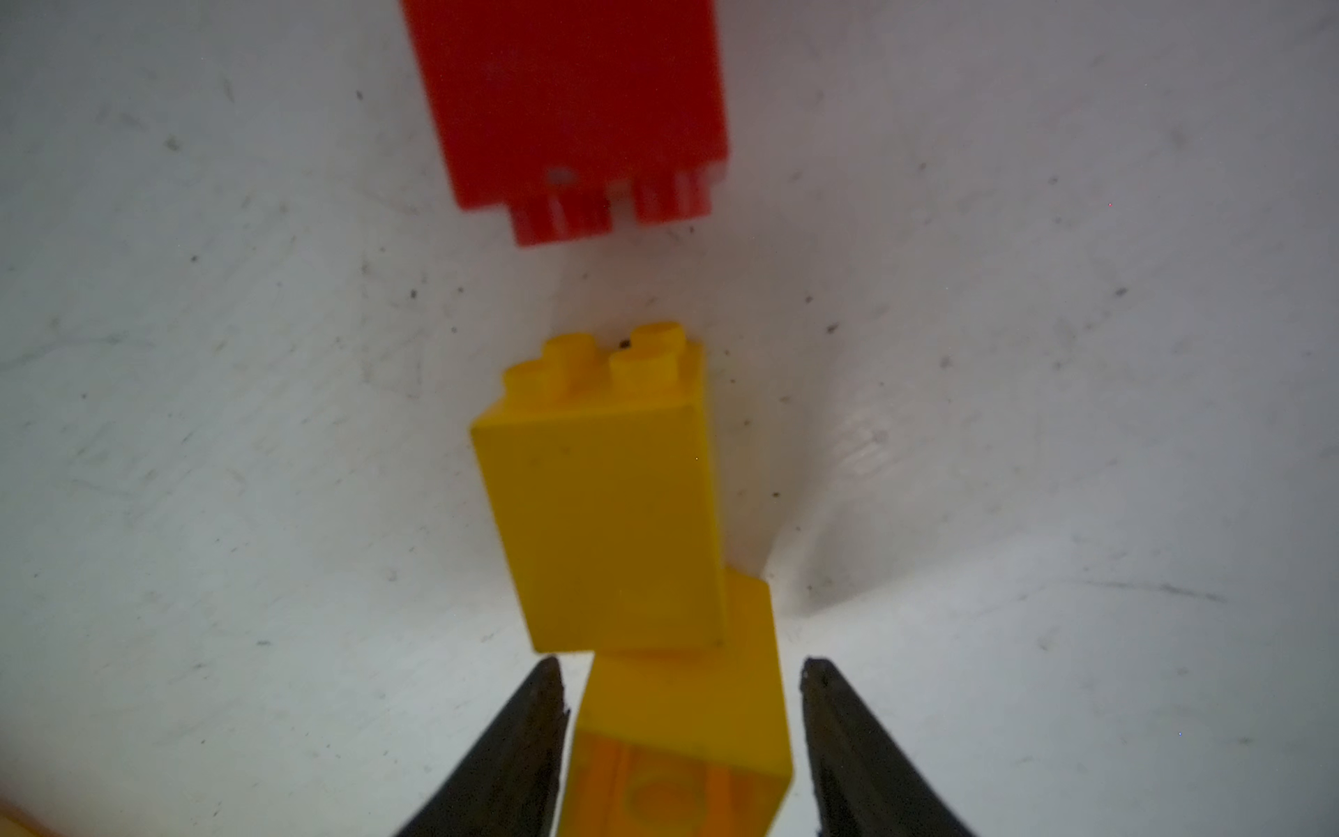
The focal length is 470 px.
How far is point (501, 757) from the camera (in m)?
0.067
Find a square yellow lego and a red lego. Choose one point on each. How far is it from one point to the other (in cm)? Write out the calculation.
Square yellow lego: pixel (699, 782), depth ≈ 6.8 cm
Red lego: pixel (574, 91), depth ≈ 4.9 cm
Gap in the image plane ≈ 8.3 cm
Depth gap = 6.8 − 4.9 = 1.9 cm
Distance = √(gap in the image plane² + depth gap²) = √(8.3² + 1.9²) = 8.5 cm
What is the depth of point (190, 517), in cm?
11.1
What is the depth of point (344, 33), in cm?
7.4
